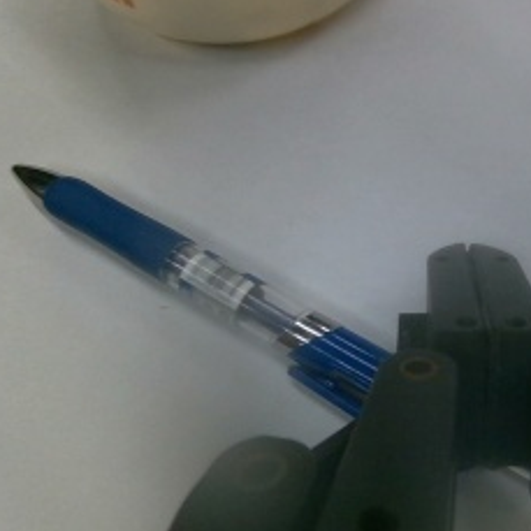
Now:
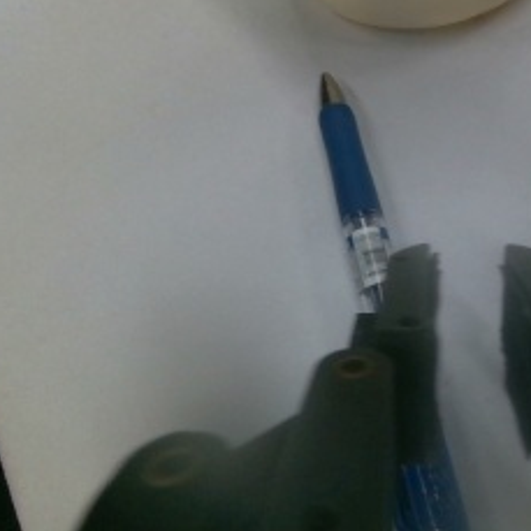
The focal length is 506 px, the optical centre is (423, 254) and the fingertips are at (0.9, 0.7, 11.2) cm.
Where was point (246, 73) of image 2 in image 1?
[42, 101]
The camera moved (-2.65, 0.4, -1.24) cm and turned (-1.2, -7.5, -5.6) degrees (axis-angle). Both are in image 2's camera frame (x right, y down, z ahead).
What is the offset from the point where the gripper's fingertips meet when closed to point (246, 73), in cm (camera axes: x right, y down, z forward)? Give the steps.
Match in image 1: (42, 101)
Lens distortion: small
Corrected for the turn = (42, 101) rotated by (1.2, 7.5, 5.6) degrees = (150, 72)
Disparity in x = 150 - 246 = -96 px
Pixels from centre = 150 - 423 = -273 px
Depth = (focal length × move right - pixels from centre × move ahead) / disparity = (506 × (-2.65) - (-273) × (-1.24)) / (-96) = (-1340.9 - 338.52) / (-96) = -1679.42 / (-96) = 17.5 cm
Right of the camera = (x - centre x) × depth / focal length = (246 - 423) × 17.5 / 506 = -6.1 cm
Down from the camera = (y - centre y) × depth / focal length = (73 - 254) × 17.5 / 506 = -6.3 cm
From the fingertips = (right, down, depth) - fingertips = (-6.1, -6.3, 17.5) - (0.9, 0.7, 11.2) = (-7.0, -7.0, 6.3) cm
Between the fingers? no
